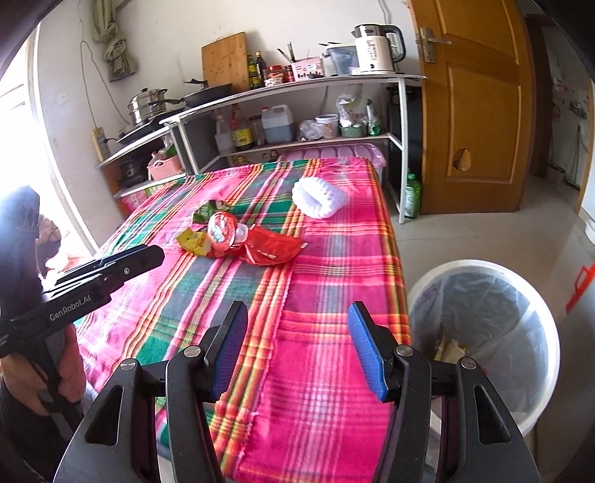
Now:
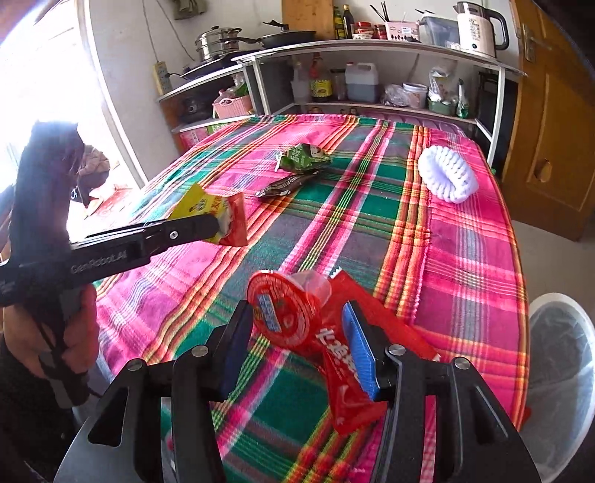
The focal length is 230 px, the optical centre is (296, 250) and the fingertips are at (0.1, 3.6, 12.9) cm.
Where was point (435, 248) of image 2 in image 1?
[304, 255]
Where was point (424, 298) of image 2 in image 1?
[292, 292]
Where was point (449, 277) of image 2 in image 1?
[315, 273]
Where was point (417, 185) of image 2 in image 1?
[298, 212]
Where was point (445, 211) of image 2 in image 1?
[318, 226]
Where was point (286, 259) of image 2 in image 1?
[199, 286]
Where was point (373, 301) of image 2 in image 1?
[254, 301]
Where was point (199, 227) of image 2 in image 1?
[146, 261]
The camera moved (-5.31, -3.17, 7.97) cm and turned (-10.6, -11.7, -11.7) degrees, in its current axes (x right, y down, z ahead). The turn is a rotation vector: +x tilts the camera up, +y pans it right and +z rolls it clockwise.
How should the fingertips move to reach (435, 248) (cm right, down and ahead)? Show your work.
Same point in image 1: (304, 255)
Lens distortion: too large to triangulate
Depth by eye ≈ 16.8 cm
Right of the camera ≈ 11.8 cm
Down from the camera ≈ -0.2 cm
Offset = (right, down, depth) - fingertips = (11.8, -0.2, 16.8) - (0.1, 3.6, 12.9) = (11.7, -3.8, 3.9) cm
Is that point where the fingertips would close? no
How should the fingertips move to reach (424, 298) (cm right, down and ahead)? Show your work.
Same point in image 1: (292, 292)
Lens distortion: too large to triangulate
Depth by eye ≈ 14.1 cm
Right of the camera ≈ 9.1 cm
Down from the camera ≈ 3.4 cm
Offset = (right, down, depth) - fingertips = (9.1, 3.4, 14.1) - (0.1, 3.6, 12.9) = (9.0, -0.2, 1.2) cm
Is that point where the fingertips would close? no
